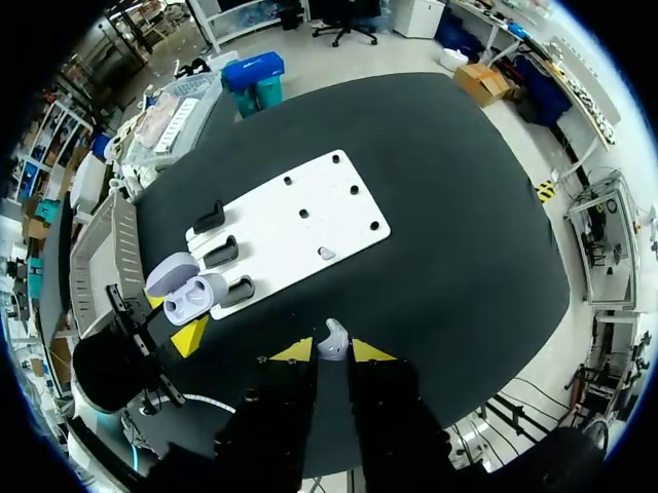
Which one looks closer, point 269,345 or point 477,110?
point 269,345

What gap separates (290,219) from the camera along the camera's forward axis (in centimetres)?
30.3

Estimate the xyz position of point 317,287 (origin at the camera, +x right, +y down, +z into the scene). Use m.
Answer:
(-0.023, 0.041, 0.300)

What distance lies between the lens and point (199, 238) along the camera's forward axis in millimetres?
306

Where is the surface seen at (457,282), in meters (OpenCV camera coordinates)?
(0.190, 0.039, 0.293)

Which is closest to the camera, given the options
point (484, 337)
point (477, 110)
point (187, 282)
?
point (187, 282)

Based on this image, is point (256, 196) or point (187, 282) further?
point (256, 196)

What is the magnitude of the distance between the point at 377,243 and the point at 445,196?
14.4 centimetres

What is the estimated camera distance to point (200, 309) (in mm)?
119

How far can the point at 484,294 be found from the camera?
28.9 centimetres

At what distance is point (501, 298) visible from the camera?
286 millimetres

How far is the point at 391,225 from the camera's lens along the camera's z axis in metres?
0.306

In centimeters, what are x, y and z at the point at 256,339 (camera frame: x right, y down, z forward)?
(-11.5, 12.2, 29.4)

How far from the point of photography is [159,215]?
0.328 m

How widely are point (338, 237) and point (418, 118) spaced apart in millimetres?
288

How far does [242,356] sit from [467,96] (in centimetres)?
72.3

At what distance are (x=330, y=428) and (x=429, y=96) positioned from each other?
0.668 metres

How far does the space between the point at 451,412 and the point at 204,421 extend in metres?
0.463

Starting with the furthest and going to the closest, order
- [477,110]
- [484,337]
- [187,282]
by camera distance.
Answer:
1. [477,110]
2. [484,337]
3. [187,282]

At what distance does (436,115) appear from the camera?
33.0cm

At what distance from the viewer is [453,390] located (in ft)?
0.891

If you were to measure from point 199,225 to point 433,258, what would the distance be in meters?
0.354

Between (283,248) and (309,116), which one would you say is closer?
(283,248)
